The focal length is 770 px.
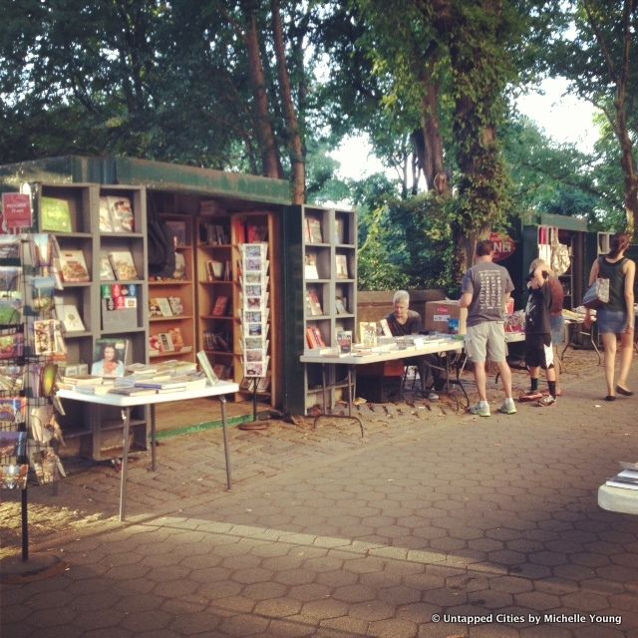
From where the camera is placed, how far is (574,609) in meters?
3.73

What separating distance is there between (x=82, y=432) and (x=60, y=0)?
1662cm

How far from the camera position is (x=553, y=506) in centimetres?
539

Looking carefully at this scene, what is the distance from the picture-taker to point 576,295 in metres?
16.1

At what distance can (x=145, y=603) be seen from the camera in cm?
387

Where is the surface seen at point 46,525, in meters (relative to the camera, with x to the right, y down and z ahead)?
(-1.85, 1.40, 5.20)

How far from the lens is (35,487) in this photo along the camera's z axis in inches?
240

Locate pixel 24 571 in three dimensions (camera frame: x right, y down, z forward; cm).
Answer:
(-166, 142, 431)

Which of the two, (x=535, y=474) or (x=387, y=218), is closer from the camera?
(x=535, y=474)

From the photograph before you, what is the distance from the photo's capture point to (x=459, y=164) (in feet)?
44.3

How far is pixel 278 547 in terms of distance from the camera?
4629mm

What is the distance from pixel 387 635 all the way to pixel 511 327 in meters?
8.16

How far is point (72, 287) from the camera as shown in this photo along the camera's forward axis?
6.54 meters

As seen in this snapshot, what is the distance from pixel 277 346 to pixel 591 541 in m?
4.87

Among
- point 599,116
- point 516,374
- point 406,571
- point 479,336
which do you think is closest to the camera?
point 406,571

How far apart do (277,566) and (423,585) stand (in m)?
0.84

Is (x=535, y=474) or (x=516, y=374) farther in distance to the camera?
(x=516, y=374)

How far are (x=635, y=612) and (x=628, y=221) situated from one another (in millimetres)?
17293

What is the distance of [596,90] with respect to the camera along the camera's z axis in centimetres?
2391

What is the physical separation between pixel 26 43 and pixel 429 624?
2073cm

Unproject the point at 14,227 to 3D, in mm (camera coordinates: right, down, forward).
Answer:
(-1943, -582, 4887)

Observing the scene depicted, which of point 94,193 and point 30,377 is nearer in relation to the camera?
point 30,377

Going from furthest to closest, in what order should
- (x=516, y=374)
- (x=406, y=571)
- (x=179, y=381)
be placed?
1. (x=516, y=374)
2. (x=179, y=381)
3. (x=406, y=571)
